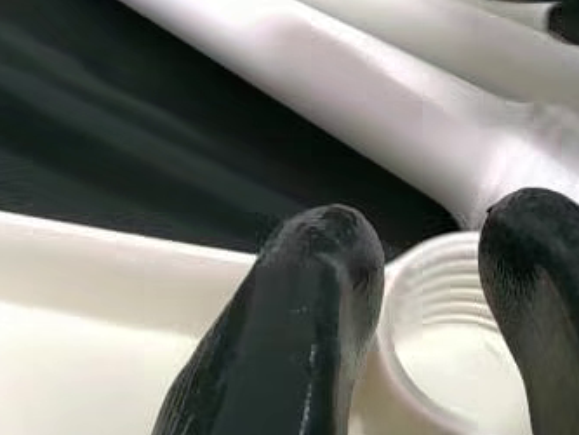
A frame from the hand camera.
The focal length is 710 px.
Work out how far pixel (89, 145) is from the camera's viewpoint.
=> It's roughly 9.7 in from the lens.
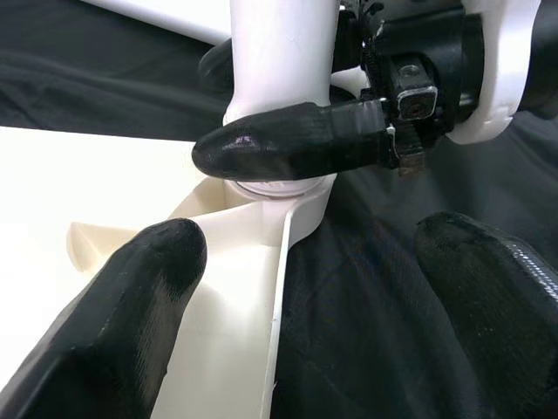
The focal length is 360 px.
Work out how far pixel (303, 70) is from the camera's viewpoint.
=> It's roughly 5.2 in from the lens.
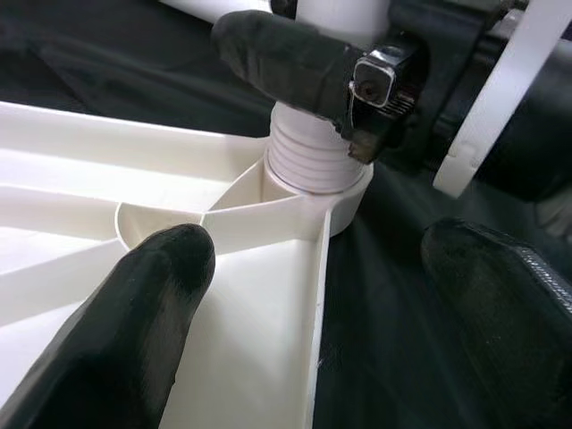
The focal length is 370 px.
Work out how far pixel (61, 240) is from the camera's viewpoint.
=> It's roughly 7.5 in from the lens.
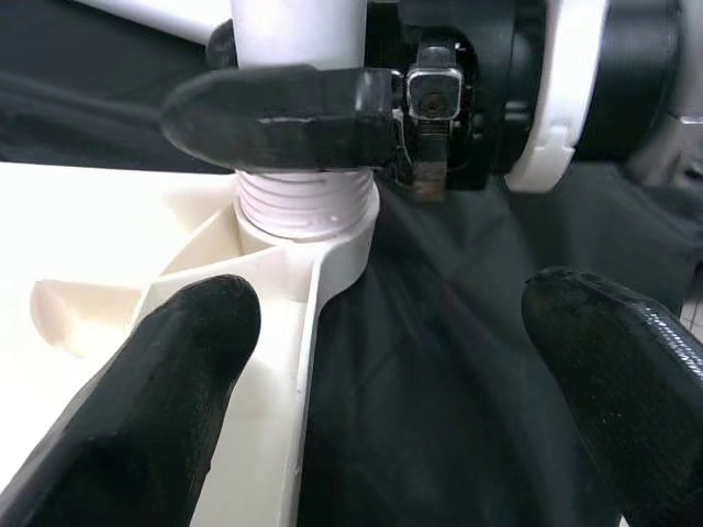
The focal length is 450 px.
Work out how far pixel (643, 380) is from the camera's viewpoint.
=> It's roughly 2.5 in from the lens.
